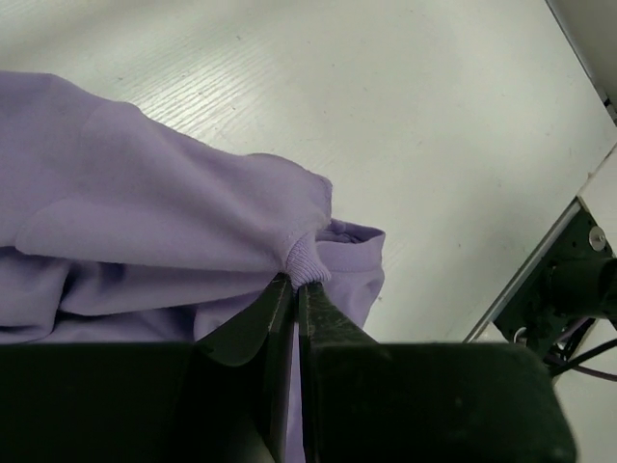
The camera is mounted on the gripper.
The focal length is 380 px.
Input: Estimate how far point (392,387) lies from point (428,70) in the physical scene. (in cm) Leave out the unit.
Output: 41.3
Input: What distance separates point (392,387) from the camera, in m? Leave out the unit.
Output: 0.031
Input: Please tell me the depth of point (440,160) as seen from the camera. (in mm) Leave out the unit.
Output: 382
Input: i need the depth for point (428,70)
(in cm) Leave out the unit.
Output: 38.4
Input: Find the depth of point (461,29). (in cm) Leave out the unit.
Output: 40.6
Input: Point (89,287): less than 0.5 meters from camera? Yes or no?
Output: Yes
